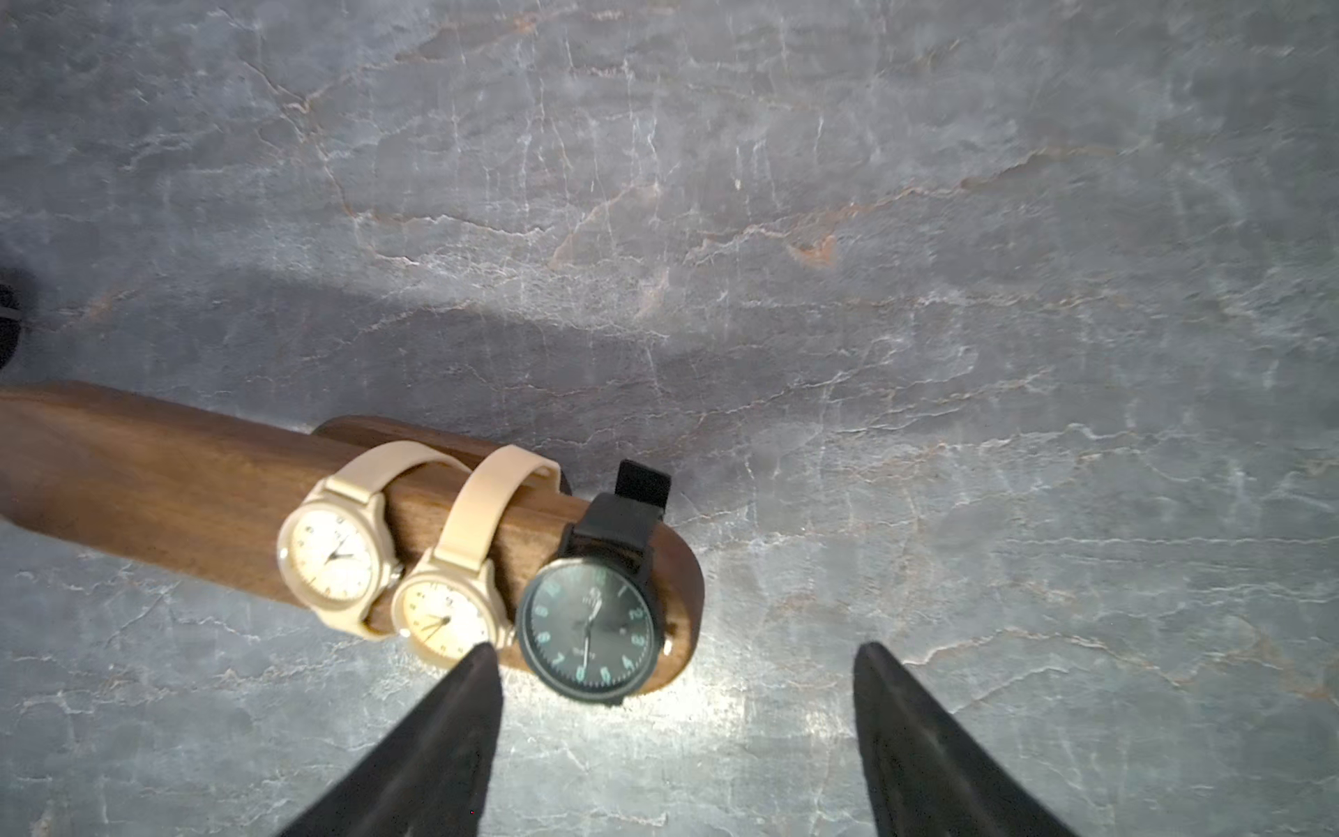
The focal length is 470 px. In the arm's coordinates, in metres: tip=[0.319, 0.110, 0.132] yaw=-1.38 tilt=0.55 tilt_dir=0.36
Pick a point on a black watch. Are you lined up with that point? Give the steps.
Black watch: pixel (591, 630)
Going straight down, the gripper lands at: (688, 614)
Error right in the picture: about -0.026 m
Error up in the picture: about -0.003 m
Picture right, in the arm's axes = (cos(yaw), sin(yaw)) = (cos(-1.38), sin(-1.38)) = (0.190, -0.982)
Picture up, in the arm's axes = (-sin(yaw), cos(yaw)) = (0.982, 0.190)
Move = error right * picture right + error up * picture up = -0.026 * (0.190, -0.982) + (-0.003) * (0.982, 0.190) = (-0.008, 0.025) m
Goal = tip + move = (0.319, 0.110) + (-0.008, 0.025) = (0.311, 0.135) m
Length of the move = sqrt((-0.008)^2 + 0.025^2) = 0.026 m
Lined up (within 0.02 m)? 0.026 >= 0.02, so no
